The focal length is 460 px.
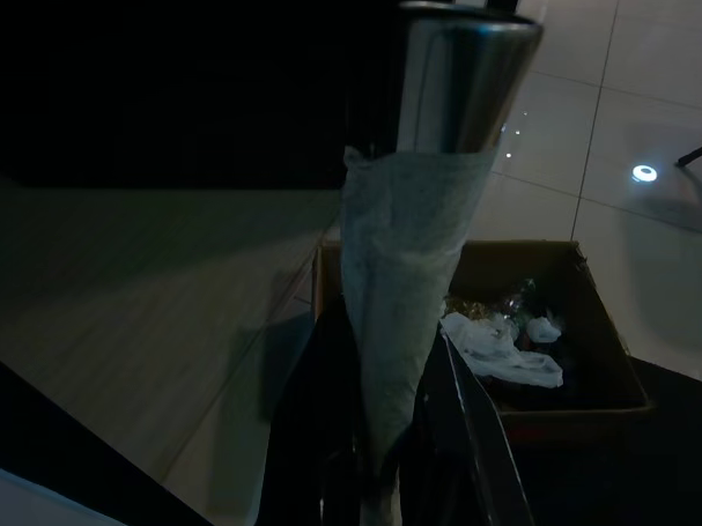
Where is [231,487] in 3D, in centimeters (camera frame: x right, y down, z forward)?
(-19.7, 37.1, 75.6)

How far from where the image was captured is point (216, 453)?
2.564 feet

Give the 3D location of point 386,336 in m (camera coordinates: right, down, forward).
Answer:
(0.005, 0.010, 0.063)

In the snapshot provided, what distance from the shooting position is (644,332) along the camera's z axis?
92.2 centimetres

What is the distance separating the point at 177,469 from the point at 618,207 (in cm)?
112.4

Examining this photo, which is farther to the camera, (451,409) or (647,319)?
(647,319)

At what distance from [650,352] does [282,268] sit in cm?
75.0

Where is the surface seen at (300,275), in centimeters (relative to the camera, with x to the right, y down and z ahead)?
(-11.0, 2.8, 98.5)

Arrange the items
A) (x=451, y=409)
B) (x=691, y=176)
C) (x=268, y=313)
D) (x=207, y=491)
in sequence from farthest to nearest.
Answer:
(x=691, y=176)
(x=268, y=313)
(x=207, y=491)
(x=451, y=409)

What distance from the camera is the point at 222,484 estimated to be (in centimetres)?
75.7

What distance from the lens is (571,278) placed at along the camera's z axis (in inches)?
31.93

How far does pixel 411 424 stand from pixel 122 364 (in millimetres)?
914

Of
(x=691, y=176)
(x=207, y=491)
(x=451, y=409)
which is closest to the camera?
(x=451, y=409)

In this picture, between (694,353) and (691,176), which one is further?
(691,176)

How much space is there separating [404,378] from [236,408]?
32.43 inches

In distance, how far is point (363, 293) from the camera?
6.2cm

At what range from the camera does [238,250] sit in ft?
3.350

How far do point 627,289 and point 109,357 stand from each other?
1056 millimetres

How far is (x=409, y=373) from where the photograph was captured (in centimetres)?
6.5

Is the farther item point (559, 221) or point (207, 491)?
point (559, 221)

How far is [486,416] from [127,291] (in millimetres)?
1002

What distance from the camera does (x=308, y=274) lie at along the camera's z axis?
38.87 inches

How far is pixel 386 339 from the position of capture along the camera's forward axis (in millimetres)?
64
